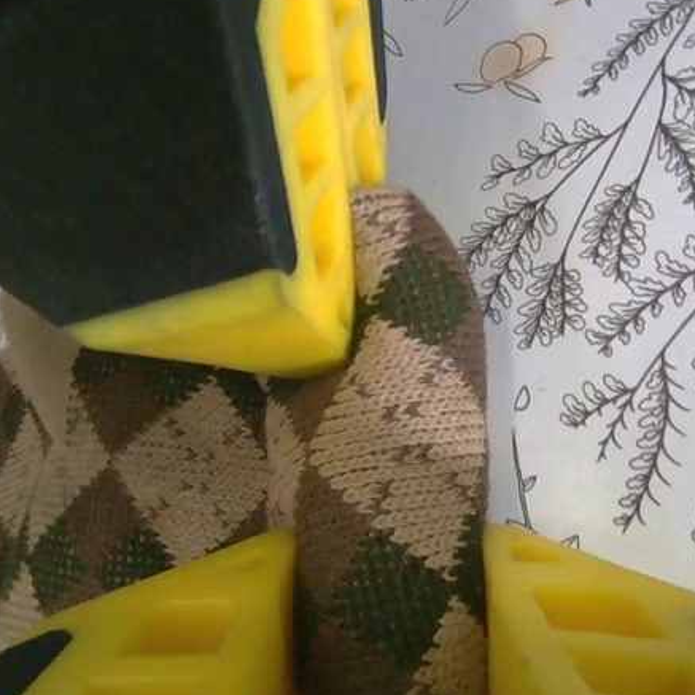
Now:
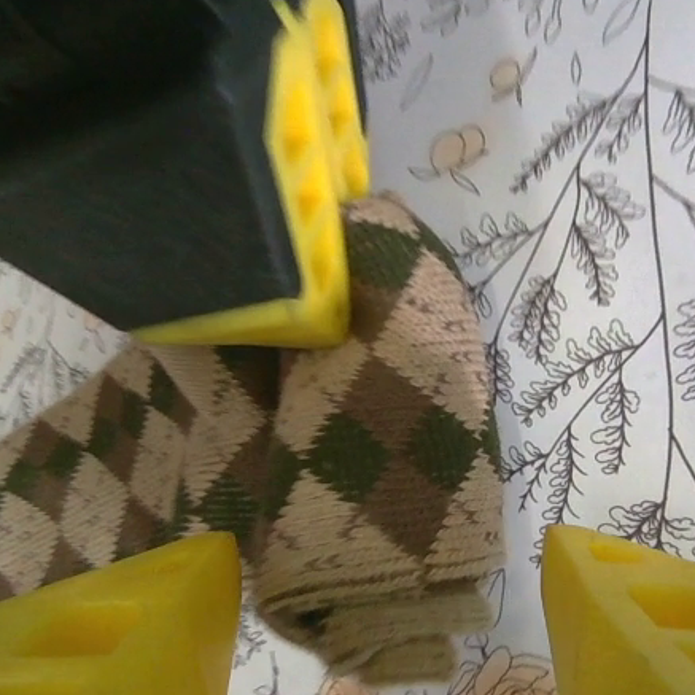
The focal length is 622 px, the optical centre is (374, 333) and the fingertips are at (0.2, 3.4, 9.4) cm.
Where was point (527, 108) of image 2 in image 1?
[598, 9]
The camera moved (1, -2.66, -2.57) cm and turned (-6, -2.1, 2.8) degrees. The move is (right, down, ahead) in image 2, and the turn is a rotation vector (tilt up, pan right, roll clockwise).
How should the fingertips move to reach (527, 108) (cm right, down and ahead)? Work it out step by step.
Match in image 1: (598, 9)
Lens distortion: small
Corrected for the turn = (598, 9) rotated by (6, 2.1, -2.8) degrees = (621, -97)
Disparity in y = -97 − 108 = -205 px
Pixels from centre = -97 − 333 = -430 px
Depth = (focal length × move down − pixels from centre × move ahead) / disparity = (622 × (-2.66) − (-430) × (-2.57)) / (-205) = (-1654.52 − 1105.1) / (-205) = -2759.62 / (-205) = 13.5 cm
Right of the camera = (x − centre x) × depth / focal length = (527 − 374) × 13.5 / 622 = 3.3 cm
Down from the camera = (y − centre y) × depth / focal length = (108 − 333) × 13.5 / 622 = -4.9 cm
From the fingertips = (right, down, depth) − fingertips = (3.3, -4.9, 13.5) − (0.2, 3.4, 9.4) = (3.1, -8.3, 4.1) cm
Between the fingers? no
